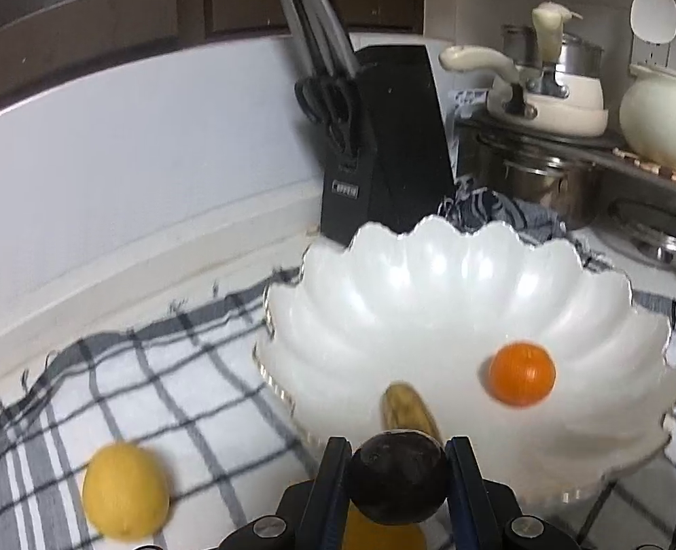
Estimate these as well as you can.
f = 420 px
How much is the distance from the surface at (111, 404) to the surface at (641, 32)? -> Estimated: 72.2 cm.
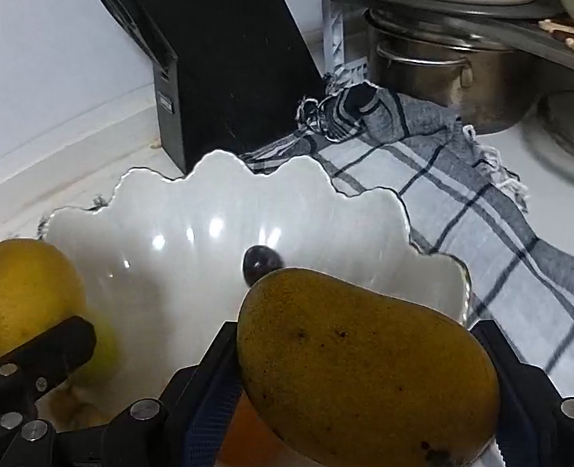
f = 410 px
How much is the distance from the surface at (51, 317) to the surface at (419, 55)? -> Estimated: 35.1 cm.
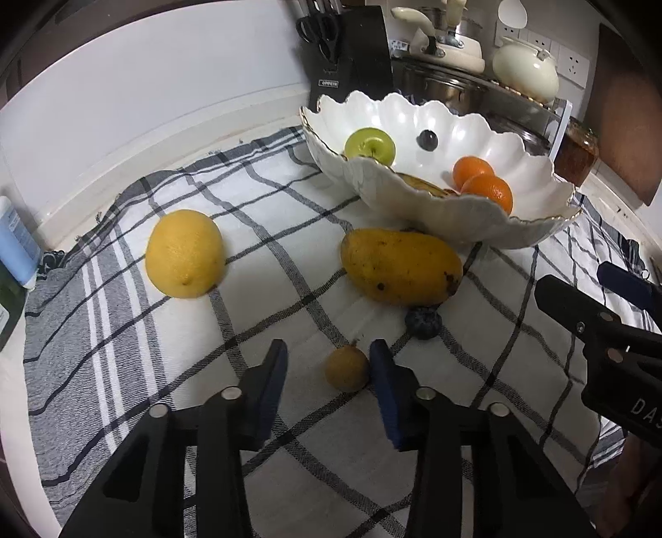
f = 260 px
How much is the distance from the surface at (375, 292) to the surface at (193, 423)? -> Estimated: 11.1 cm.
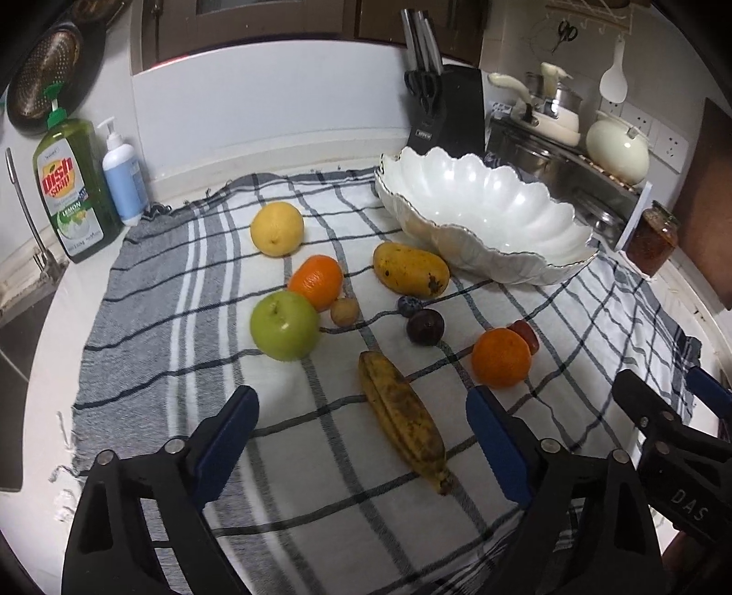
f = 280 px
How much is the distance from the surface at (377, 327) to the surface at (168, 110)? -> Estimated: 47.3 cm.
